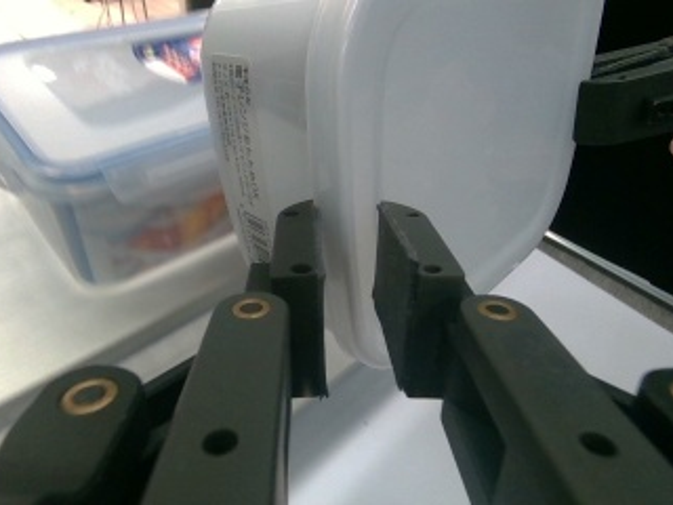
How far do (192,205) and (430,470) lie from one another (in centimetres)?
29.0

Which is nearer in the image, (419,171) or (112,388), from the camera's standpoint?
(112,388)

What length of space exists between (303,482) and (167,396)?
0.31 metres

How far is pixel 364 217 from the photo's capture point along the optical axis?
0.384 ft

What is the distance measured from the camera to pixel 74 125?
16.5cm

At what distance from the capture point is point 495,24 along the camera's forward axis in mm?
145

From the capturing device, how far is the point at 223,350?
0.06 meters

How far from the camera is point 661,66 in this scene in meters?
0.17

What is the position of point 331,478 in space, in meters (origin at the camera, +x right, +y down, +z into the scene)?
(-0.004, 0.172, 0.345)

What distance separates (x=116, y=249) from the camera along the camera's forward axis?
17.8 cm

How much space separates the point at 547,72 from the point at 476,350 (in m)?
0.14

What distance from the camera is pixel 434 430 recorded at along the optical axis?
0.39 m

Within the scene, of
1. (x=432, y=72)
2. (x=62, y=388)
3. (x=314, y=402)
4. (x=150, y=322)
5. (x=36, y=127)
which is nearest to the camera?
(x=62, y=388)

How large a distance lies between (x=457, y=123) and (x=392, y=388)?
301 millimetres

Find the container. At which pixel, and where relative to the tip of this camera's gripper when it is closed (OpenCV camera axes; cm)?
[440, 137], offset (2.9, -4.5, 4.2)

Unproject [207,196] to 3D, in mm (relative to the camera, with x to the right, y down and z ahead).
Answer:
(-56, -24, 193)

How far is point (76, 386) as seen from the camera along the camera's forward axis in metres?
0.06

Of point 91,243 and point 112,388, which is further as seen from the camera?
point 91,243
